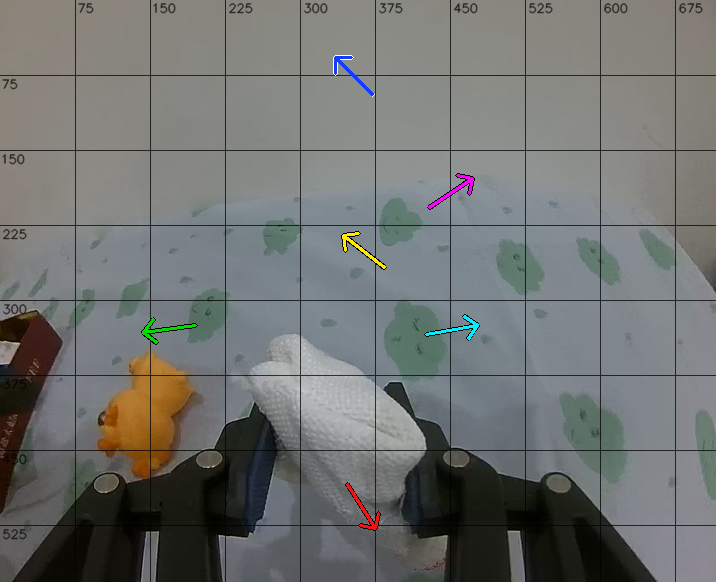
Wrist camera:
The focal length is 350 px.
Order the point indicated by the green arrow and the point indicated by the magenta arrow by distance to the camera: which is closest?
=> The point indicated by the green arrow is closer to the camera.
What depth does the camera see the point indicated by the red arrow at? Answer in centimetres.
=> It's about 8 cm away.
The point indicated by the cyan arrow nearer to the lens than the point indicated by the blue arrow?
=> Yes
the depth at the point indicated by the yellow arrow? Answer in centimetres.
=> It's about 34 cm away.
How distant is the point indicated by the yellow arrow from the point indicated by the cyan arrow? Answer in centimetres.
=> Estimated: 16 cm.
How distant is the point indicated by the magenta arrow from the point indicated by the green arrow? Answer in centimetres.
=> roughly 38 cm
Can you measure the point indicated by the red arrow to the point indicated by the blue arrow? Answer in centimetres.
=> Around 37 cm, point to point.
